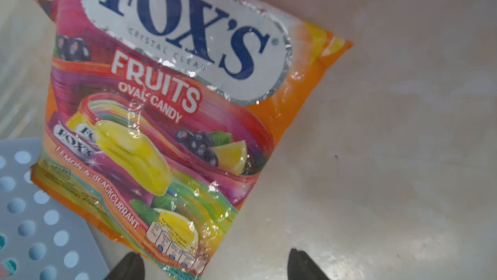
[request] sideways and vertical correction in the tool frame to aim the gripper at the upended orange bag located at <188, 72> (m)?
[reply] Move 0.013 m to the left and 0.063 m up.
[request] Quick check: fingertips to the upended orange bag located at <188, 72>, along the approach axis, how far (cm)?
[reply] Looks like 3.1 cm.
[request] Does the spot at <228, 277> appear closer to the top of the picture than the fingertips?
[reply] No.
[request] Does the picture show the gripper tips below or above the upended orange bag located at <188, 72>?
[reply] In the picture, the gripper tips are below the upended orange bag located at <188, 72>.
